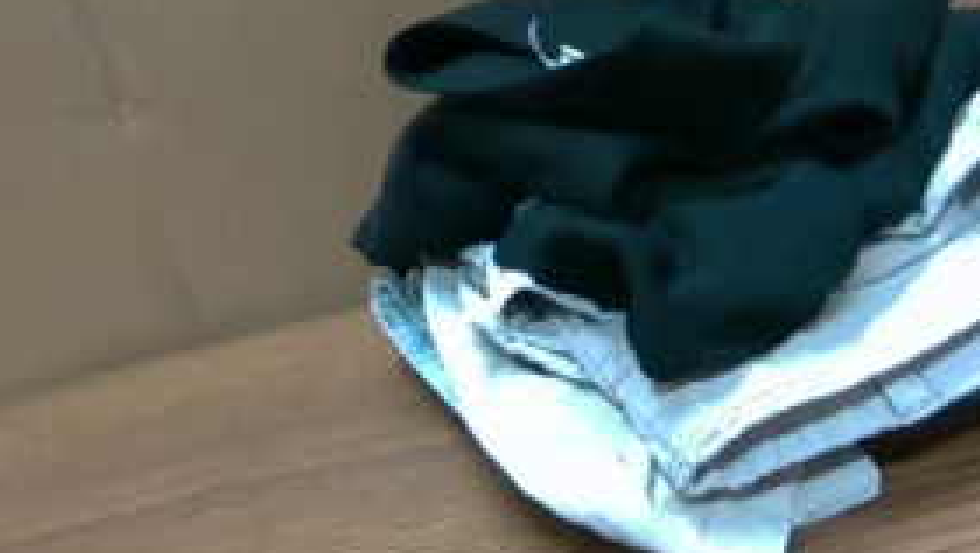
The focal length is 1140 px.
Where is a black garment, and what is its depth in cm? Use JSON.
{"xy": [726, 141], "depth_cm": 39.0}
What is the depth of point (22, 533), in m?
0.516
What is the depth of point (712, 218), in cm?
35.1
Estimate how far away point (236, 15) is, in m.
0.570
